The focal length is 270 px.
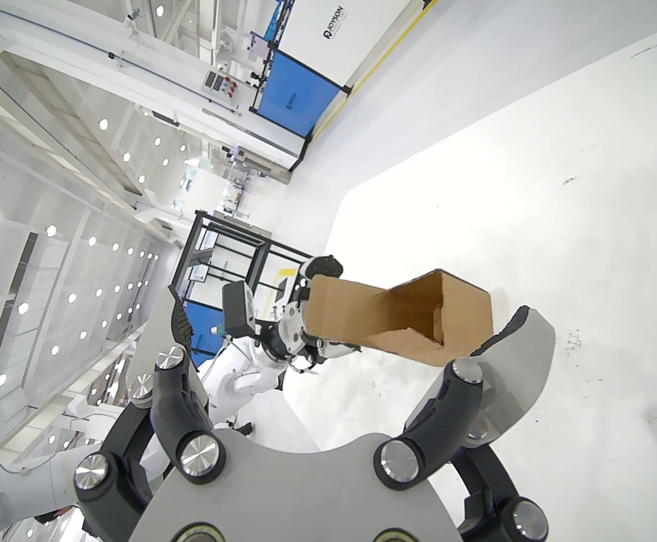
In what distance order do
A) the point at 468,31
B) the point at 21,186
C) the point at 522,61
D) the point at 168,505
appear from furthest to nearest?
the point at 21,186 > the point at 468,31 > the point at 522,61 > the point at 168,505

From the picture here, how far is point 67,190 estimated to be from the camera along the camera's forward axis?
12.066 feet

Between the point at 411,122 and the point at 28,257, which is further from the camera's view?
the point at 28,257

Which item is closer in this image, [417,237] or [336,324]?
[336,324]

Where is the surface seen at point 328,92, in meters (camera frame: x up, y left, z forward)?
(2.243, 0.043, 3.473)

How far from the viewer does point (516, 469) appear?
0.24 meters

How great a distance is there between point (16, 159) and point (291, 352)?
4.73 metres

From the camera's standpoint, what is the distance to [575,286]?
0.25 m

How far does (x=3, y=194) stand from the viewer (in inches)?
108.72

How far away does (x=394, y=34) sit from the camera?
2803 mm

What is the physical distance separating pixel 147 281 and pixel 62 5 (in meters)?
4.57

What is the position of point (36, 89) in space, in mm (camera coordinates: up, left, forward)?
(2224, 3530, 2806)

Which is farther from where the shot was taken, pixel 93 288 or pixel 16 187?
pixel 93 288

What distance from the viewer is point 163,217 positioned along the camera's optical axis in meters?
5.06

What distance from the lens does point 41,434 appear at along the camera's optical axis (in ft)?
11.62

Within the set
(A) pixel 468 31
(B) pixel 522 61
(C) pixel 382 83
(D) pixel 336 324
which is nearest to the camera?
(D) pixel 336 324

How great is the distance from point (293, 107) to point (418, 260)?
404.9 cm

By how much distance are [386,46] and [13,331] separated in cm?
606.9

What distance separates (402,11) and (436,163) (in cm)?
320.5

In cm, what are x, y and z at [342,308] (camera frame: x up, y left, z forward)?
(-4.9, -0.9, 32.6)

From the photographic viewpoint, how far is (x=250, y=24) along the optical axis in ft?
13.71

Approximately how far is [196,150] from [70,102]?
239.8 centimetres

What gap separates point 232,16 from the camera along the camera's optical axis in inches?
165.99
